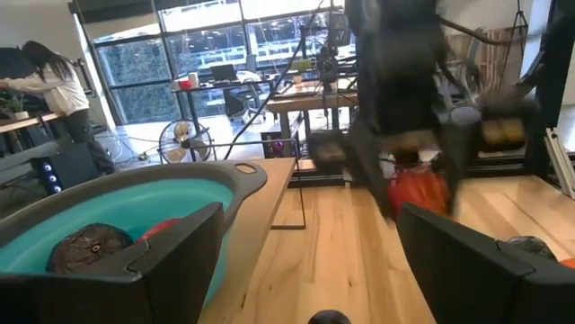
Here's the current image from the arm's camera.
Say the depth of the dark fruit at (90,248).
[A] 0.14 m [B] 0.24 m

B

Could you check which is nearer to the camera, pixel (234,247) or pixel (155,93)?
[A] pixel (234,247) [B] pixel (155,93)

A

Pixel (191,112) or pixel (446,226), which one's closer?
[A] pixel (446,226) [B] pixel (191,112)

A

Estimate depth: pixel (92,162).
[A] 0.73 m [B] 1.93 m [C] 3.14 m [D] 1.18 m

C

